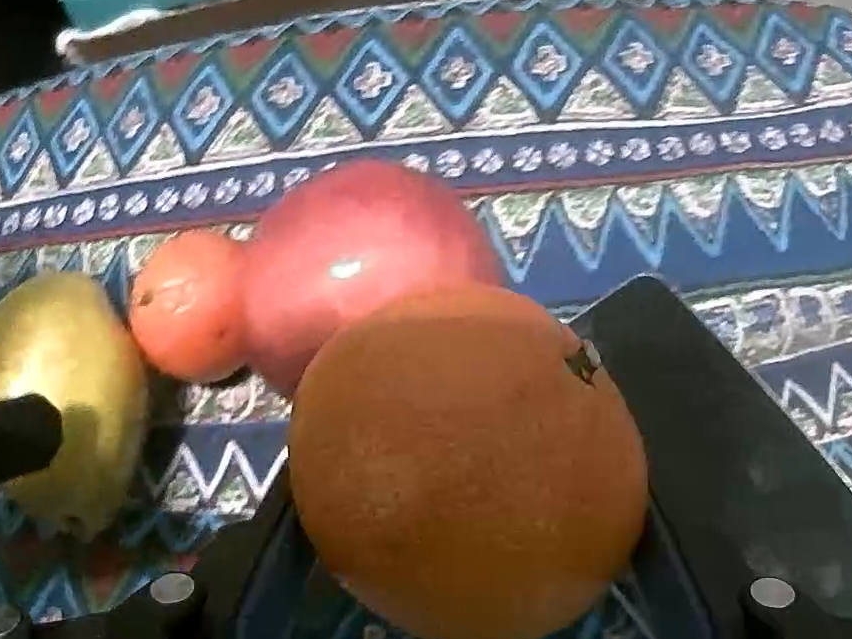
Which object lies further away from the lens, the pear at pixel column 56, row 339 or the orange at pixel column 467, row 470? -> the pear
The pear at pixel column 56, row 339 and the orange at pixel column 467, row 470: distance? -> ~131 mm
Could you tell me whether the orange at pixel column 467, row 470 would fit into a gap 39 mm wide? Reply YES or NO. -> NO
